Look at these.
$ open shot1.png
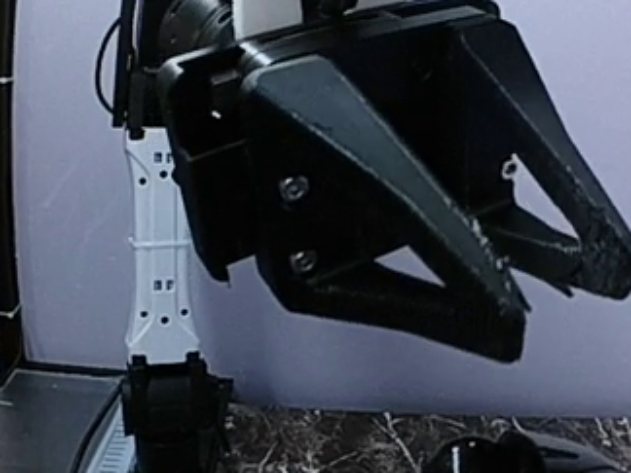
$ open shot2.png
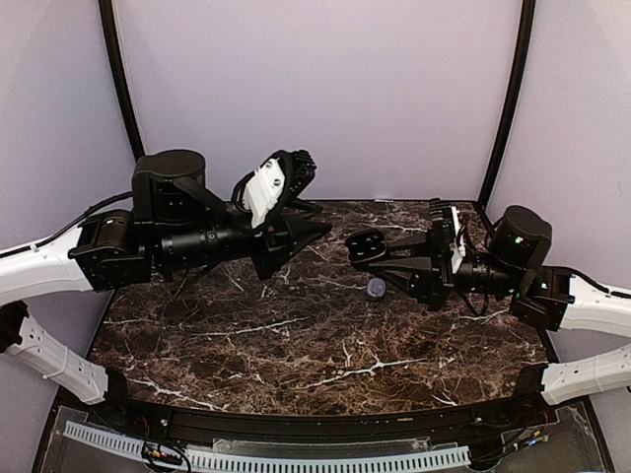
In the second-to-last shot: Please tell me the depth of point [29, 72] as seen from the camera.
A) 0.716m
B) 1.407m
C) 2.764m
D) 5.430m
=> A
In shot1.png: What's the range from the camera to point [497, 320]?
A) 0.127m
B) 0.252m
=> A
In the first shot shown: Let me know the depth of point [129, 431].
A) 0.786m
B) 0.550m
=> B
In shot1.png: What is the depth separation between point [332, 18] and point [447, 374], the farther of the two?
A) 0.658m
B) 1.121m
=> A
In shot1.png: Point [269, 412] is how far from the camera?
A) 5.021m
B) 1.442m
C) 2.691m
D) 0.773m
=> D
